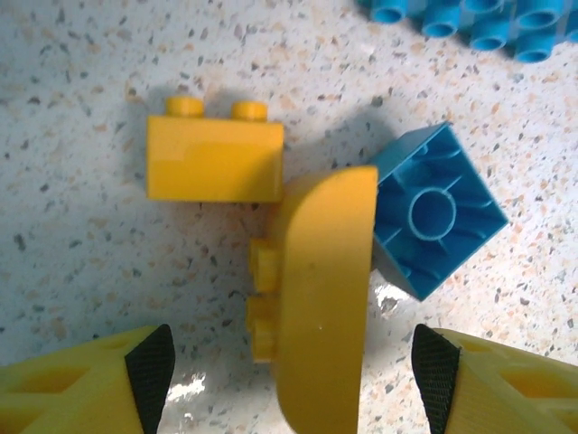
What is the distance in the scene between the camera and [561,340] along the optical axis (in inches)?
4.99

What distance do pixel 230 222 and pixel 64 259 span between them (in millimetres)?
44

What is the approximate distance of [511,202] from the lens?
11.7cm

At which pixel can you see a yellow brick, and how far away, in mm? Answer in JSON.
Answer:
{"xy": [215, 158], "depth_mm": 82}

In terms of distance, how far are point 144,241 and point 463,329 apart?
106 millimetres

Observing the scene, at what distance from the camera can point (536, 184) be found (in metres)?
0.118

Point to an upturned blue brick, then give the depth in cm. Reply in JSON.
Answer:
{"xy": [438, 212], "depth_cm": 9.1}

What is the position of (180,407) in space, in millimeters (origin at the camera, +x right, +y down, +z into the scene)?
(-31, 55, 100)

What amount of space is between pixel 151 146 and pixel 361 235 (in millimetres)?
51

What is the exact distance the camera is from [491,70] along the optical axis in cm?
11.1

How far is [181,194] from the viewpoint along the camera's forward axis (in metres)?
0.081

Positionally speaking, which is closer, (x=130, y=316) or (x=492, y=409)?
(x=492, y=409)

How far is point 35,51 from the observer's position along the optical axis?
0.085m

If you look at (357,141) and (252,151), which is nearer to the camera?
(252,151)

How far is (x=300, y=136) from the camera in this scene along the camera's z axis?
0.330 feet

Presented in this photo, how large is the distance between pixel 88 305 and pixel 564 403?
0.345 feet

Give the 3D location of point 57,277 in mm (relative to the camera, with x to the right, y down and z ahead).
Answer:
(-61, 16, 91)

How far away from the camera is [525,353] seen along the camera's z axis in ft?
0.238

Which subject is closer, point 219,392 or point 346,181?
point 346,181
